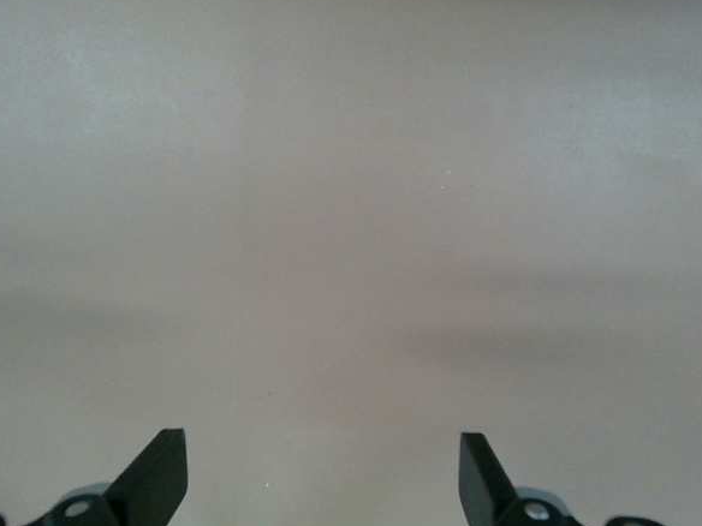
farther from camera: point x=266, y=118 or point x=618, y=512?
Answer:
Point x=618, y=512
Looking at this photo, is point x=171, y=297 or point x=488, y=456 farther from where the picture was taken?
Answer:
Point x=171, y=297
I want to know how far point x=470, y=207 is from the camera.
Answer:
Roughly 56.4 cm
